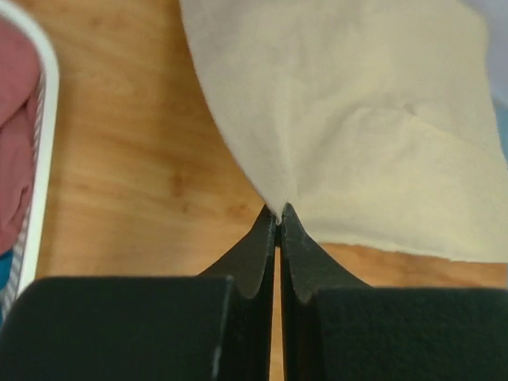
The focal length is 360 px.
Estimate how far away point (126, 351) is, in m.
0.029
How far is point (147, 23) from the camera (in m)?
0.443
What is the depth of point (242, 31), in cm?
37.5
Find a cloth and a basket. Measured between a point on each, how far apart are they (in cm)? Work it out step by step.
Cloth: pixel (9, 61), depth: about 29.6 cm
Basket: pixel (26, 252), depth: about 27.7 cm
Difference in the image plane: about 15.7 cm
Depth difference = 29.6 - 27.7 = 1.9 cm
Distance = sqrt(difference in the image plane^2 + depth difference^2) = sqrt(15.7^2 + 1.9^2) = 15.8 cm
